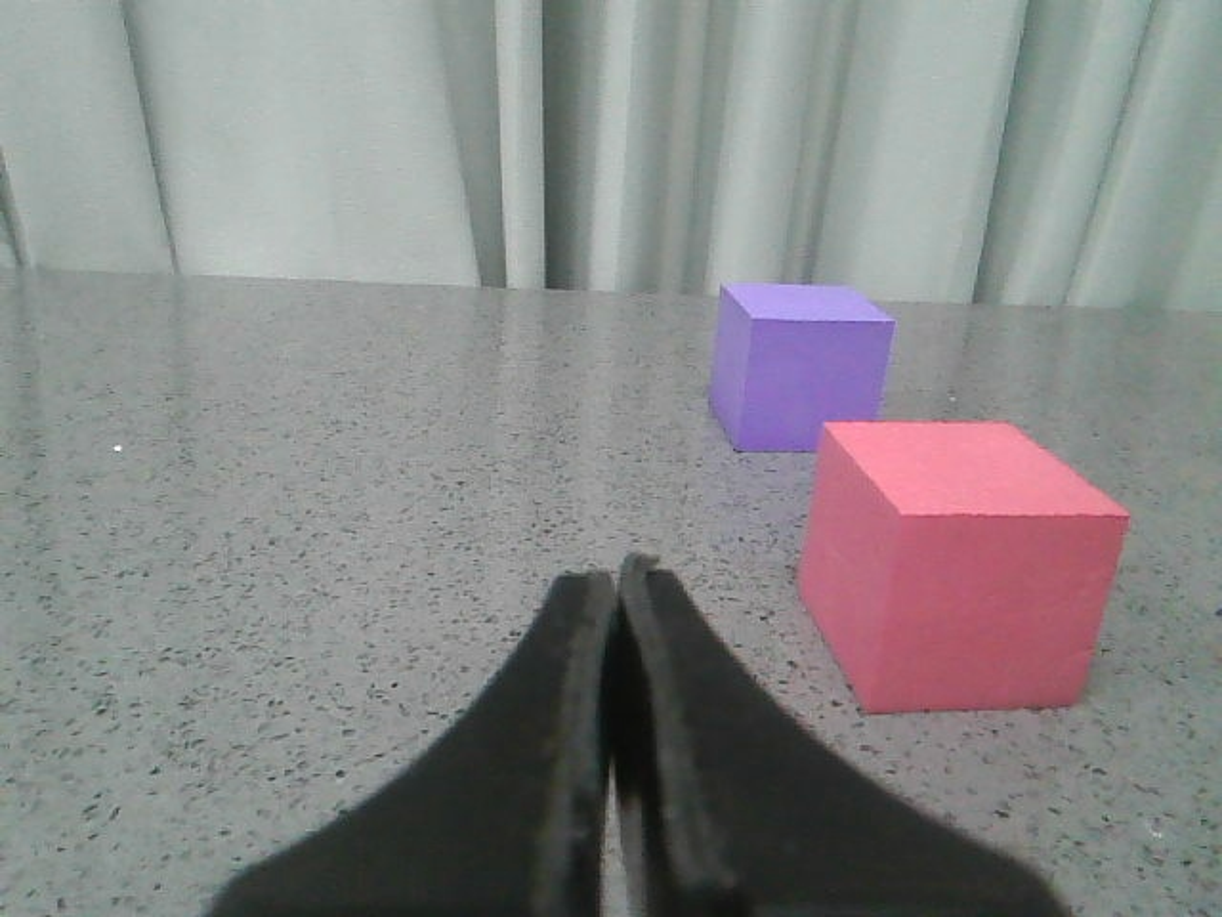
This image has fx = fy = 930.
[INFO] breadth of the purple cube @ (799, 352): 3.2 inches.
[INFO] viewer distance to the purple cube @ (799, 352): 15.2 inches.
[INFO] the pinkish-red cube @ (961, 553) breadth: 3.4 inches.
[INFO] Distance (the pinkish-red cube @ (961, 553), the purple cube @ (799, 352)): 6.5 inches.
